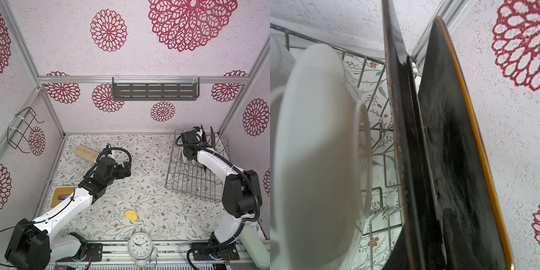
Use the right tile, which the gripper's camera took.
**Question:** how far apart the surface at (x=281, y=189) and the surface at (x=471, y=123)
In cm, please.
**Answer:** Approximately 10 cm

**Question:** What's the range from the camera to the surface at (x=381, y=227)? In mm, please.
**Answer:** Approximately 251 mm

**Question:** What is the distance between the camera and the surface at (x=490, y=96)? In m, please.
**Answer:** Approximately 0.32 m

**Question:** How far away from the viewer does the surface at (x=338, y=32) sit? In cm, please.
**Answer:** Approximately 35 cm

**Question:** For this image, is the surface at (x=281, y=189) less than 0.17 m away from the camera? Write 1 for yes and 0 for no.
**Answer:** 1

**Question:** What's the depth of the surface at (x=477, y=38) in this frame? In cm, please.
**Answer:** Approximately 32 cm

